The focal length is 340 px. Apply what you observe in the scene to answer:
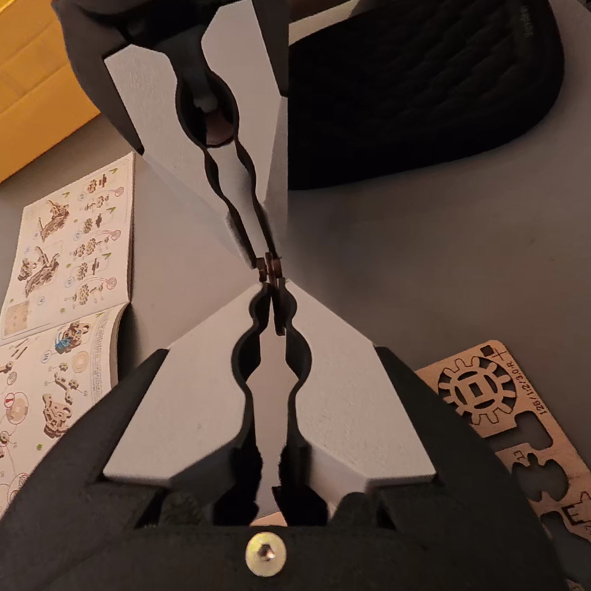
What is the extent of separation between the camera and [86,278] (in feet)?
0.896

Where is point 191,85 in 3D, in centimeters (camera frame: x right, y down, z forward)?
(-5.2, -10.3, 17.5)

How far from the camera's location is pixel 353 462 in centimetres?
6.5

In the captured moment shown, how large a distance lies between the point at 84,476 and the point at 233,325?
54mm

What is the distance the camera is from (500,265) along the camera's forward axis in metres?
0.178

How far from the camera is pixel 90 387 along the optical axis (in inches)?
8.48

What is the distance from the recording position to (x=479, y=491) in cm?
6.2

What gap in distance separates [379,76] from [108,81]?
0.160m

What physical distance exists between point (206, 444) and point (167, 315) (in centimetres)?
18.4

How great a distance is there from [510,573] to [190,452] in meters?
0.056

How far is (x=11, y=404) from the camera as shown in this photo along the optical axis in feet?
0.762

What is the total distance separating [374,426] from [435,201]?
0.164 meters

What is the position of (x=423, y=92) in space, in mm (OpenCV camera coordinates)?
(72, -115, 210)

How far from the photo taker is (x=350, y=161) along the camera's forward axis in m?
0.216

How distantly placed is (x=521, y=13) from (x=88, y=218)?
337 mm

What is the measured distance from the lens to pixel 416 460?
0.218 ft

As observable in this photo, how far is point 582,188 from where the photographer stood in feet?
0.592

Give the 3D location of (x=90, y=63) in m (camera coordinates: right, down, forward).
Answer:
(-0.085, -0.094, 0.142)
